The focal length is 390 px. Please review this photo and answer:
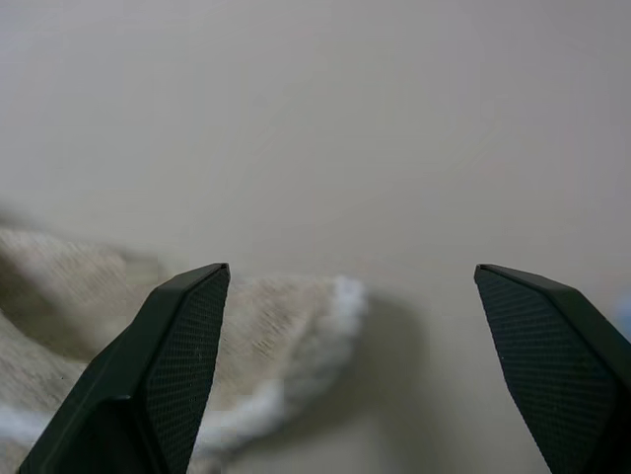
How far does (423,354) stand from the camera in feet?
0.409

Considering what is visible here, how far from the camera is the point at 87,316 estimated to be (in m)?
0.143

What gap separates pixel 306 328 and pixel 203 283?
5.5 centimetres

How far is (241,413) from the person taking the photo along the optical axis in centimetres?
11.6

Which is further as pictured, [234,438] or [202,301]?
[234,438]

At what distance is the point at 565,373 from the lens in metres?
0.067

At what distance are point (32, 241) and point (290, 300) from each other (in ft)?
0.374

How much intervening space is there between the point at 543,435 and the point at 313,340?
0.070m

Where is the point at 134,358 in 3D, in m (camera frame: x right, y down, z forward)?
(-0.027, 0.019, 0.060)

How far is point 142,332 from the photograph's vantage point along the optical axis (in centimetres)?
6.5

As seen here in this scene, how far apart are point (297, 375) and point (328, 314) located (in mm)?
22

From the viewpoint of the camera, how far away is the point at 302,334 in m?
0.128

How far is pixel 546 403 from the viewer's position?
7.2cm

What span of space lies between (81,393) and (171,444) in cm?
1.7

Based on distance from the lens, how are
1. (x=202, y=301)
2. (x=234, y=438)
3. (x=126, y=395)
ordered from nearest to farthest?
(x=126, y=395)
(x=202, y=301)
(x=234, y=438)

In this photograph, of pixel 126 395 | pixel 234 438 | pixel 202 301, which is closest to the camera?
pixel 126 395

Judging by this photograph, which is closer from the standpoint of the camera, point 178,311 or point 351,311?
point 178,311

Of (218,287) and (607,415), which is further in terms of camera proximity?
(218,287)

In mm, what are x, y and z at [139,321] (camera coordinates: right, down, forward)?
(-30, 15, 67)

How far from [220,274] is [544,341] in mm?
71

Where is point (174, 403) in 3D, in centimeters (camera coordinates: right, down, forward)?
(-2.3, 2.8, 6.6)

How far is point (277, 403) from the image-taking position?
11.8 cm

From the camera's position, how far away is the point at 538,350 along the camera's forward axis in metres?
0.074
